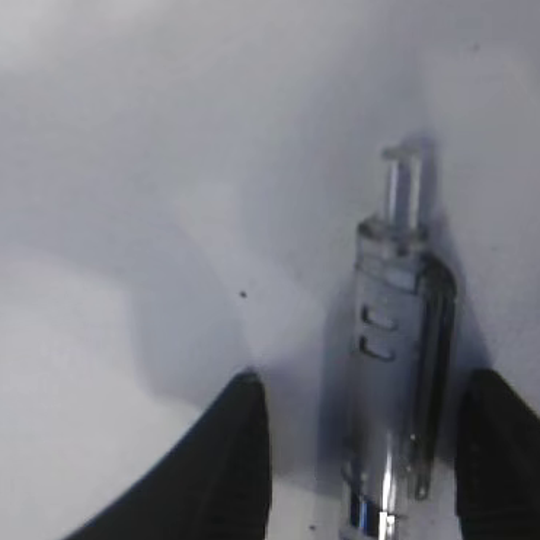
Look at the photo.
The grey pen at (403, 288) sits 26 millimeters from the gripper's fingertips.
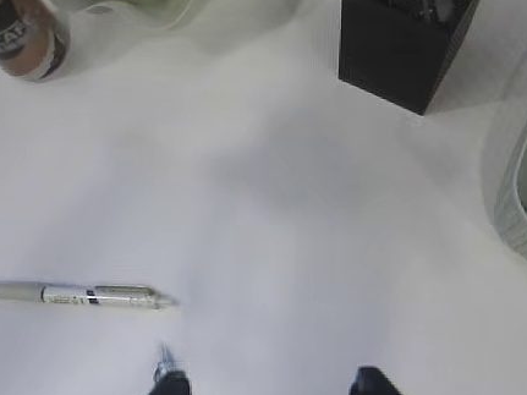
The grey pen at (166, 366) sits 315 millimeters from the gripper's fingertips.
